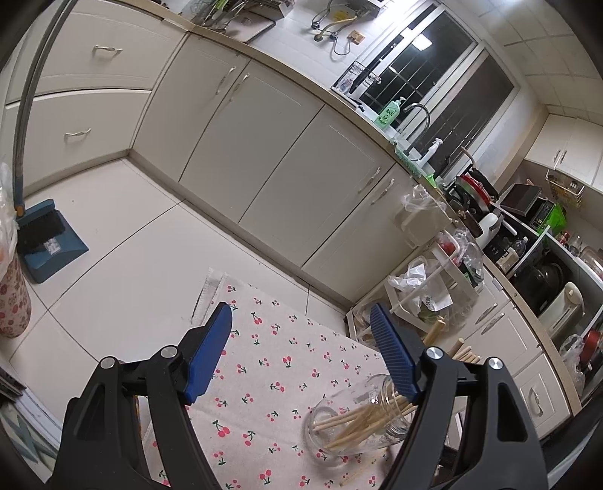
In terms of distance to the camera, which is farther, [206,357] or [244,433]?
[244,433]

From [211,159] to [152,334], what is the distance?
30.84 inches

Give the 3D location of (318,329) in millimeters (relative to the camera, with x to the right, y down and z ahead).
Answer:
(31, 137, 362)

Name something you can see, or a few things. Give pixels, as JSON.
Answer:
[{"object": "clear glass jar", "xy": [358, 418]}]

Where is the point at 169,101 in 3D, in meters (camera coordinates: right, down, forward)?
(-0.635, -0.702, 0.842)

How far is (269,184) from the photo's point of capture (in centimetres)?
99.4

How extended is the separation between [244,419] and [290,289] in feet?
3.128

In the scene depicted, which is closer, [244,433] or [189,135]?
[244,433]

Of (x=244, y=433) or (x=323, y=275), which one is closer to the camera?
(x=244, y=433)

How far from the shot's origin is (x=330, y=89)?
1.215m

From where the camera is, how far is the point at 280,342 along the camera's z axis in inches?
11.66

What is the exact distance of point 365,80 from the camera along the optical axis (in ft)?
4.127

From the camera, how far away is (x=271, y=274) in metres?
1.141

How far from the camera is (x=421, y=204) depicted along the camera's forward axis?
0.855m

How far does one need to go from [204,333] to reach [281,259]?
1.074 meters

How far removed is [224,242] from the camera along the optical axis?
109.4cm

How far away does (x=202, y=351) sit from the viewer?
7.9 centimetres

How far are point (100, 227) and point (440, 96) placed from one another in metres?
2.262
